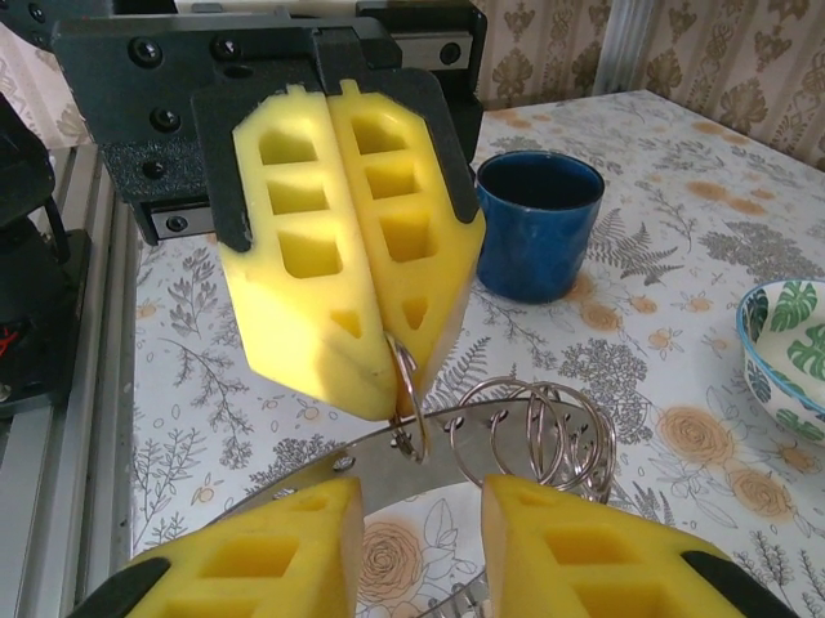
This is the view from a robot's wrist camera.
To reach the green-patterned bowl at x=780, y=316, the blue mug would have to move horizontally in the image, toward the right.
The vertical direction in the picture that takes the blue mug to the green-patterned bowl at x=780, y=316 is down.
